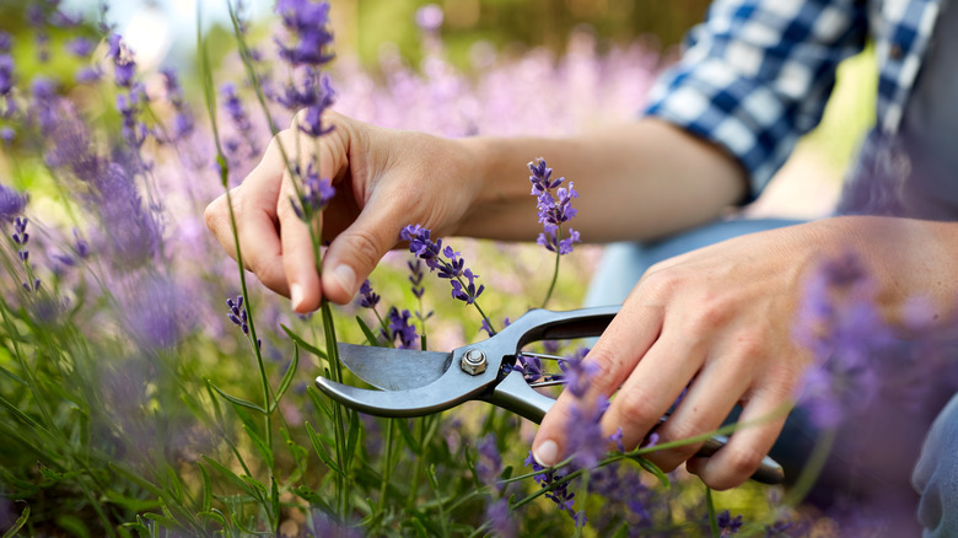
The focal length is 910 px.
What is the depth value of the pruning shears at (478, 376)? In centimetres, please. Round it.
About 39 cm

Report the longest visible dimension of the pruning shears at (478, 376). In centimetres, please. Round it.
About 20 cm

